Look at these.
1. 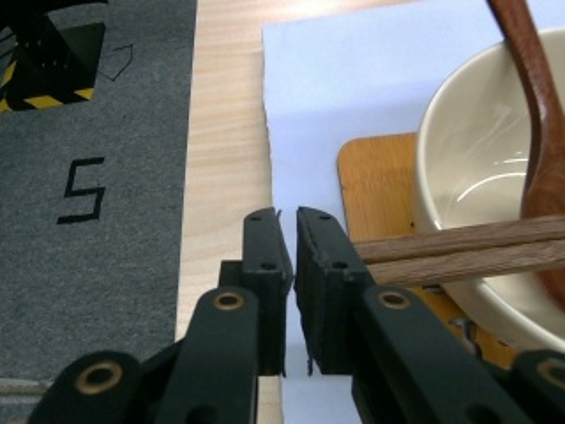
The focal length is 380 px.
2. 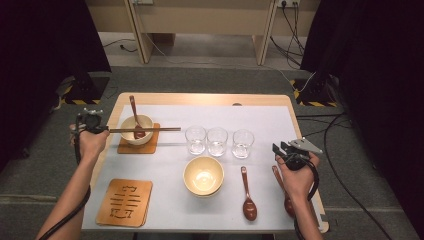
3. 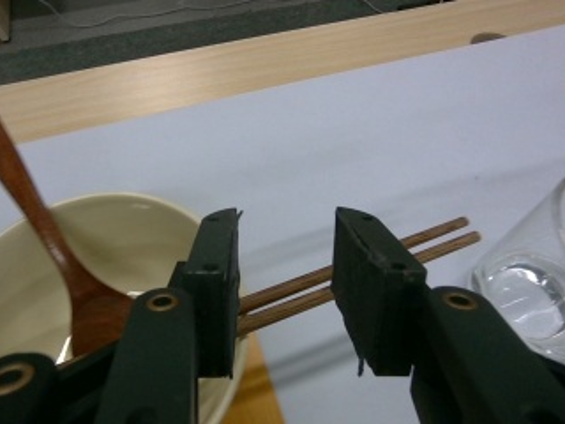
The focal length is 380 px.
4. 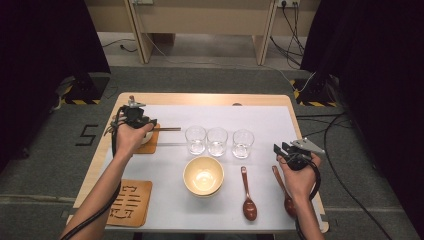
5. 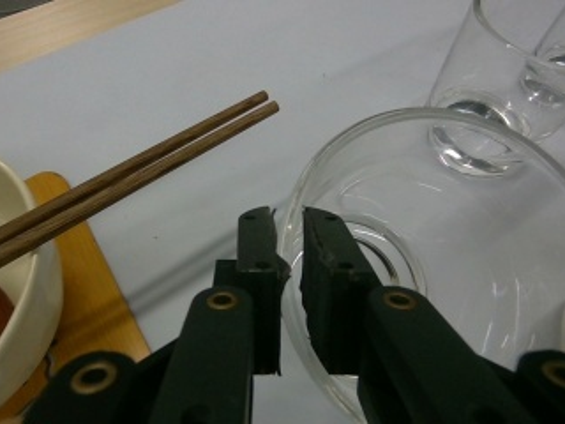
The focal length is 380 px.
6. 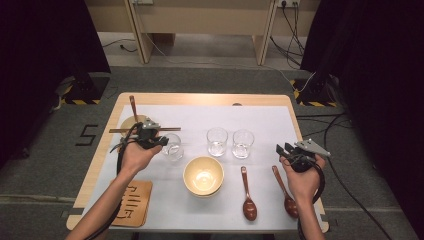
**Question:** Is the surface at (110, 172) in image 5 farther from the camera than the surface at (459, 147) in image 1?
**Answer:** nope

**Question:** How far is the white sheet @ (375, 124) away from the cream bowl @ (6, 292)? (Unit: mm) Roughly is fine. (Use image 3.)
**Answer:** 261

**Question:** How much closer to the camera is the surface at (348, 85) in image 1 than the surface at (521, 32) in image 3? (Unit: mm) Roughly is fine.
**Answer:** 181

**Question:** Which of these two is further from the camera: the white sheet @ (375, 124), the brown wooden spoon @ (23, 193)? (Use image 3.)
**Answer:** white sheet

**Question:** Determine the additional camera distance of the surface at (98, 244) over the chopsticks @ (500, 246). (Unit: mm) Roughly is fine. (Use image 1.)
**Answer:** 825

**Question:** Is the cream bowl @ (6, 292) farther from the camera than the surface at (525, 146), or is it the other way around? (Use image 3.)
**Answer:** surface at (525, 146)

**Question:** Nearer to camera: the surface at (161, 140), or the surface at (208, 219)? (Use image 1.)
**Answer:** surface at (208, 219)

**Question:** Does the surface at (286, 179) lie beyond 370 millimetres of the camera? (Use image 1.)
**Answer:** nope

